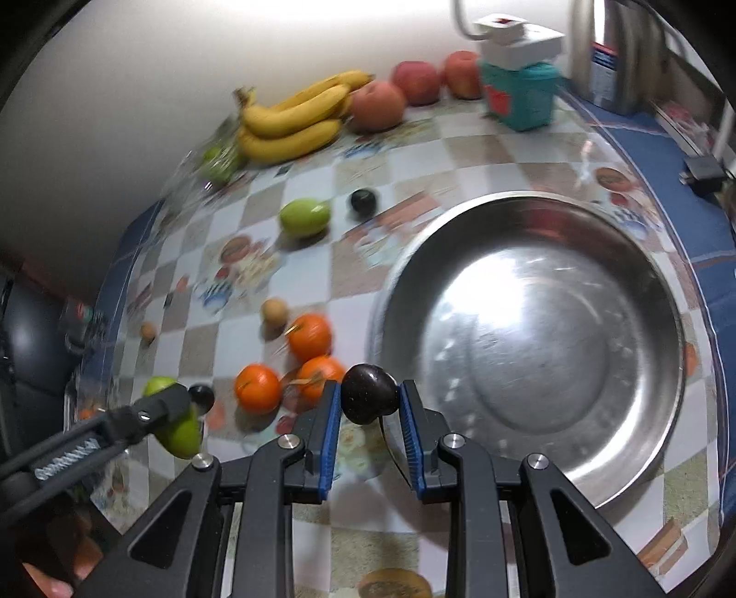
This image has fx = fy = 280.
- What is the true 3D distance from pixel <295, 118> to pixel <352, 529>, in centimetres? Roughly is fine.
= 45
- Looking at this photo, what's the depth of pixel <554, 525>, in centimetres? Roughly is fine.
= 4
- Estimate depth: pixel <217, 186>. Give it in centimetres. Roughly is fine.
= 40
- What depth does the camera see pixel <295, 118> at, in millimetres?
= 301
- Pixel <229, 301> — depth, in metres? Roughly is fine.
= 0.28
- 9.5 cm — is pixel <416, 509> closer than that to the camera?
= no
